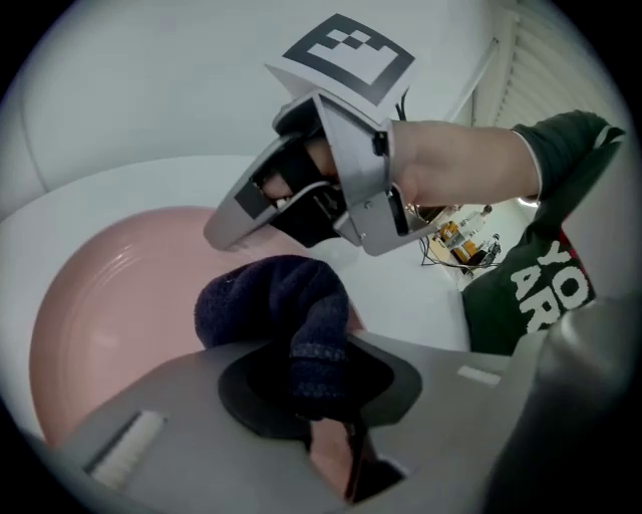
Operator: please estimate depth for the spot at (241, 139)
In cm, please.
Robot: About 32.8 centimetres
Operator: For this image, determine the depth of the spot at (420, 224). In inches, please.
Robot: About 4.6 inches
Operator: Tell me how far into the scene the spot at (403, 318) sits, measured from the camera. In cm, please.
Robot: About 18.1 centimetres
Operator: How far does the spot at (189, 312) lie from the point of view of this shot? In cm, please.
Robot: About 8.7 centimetres
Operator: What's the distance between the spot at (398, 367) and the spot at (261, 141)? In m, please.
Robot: About 0.524 metres
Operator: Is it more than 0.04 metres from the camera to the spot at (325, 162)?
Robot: Yes
